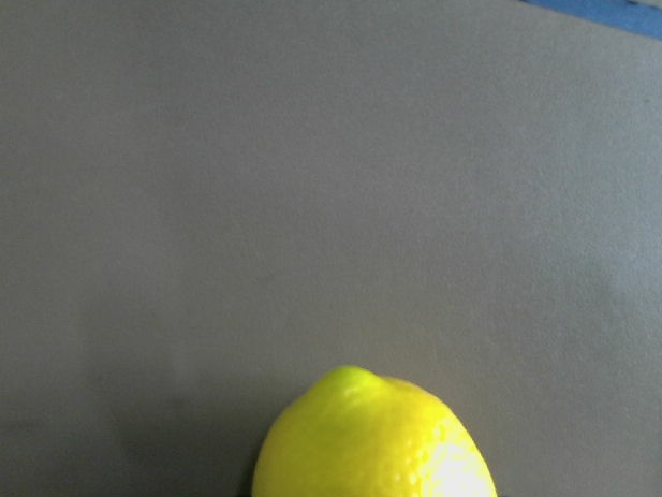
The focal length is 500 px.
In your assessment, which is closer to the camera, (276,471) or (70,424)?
(276,471)

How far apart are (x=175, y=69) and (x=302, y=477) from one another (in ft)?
0.397

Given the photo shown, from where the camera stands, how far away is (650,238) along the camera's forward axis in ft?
0.554

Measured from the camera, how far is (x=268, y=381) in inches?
6.33

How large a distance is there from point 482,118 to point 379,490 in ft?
0.378

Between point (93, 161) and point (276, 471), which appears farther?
point (93, 161)

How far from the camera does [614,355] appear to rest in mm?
171

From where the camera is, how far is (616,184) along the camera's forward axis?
167mm

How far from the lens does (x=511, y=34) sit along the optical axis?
6.30 inches

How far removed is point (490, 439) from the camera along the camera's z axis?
0.554 ft

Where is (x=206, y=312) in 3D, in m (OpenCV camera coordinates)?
(-0.040, 0.020, 0.158)

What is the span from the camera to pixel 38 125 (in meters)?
0.149

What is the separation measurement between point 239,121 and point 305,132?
21mm

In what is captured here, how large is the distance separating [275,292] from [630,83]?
13.6 centimetres

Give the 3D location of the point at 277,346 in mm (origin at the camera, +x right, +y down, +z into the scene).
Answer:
(-17, 32, 160)

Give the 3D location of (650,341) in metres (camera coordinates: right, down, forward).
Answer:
(0.110, 0.032, 0.171)

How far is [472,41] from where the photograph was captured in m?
0.159

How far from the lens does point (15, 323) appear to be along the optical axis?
0.501 feet

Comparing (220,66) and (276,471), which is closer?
(276,471)

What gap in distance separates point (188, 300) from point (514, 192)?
11.1cm

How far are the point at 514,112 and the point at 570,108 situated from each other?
0.062ft
